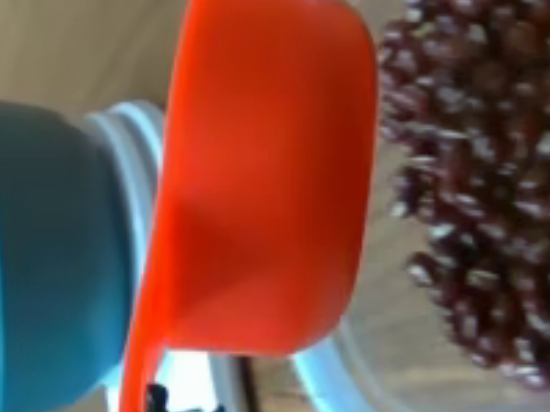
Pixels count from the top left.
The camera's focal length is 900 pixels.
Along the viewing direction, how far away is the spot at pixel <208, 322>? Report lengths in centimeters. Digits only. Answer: 13
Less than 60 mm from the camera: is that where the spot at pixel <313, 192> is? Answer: No
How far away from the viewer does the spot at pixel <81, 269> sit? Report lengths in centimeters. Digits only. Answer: 38
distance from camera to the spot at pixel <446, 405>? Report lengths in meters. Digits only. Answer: 0.18
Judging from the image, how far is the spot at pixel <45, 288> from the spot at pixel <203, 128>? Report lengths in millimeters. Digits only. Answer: 268
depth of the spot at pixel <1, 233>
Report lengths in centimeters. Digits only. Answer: 36
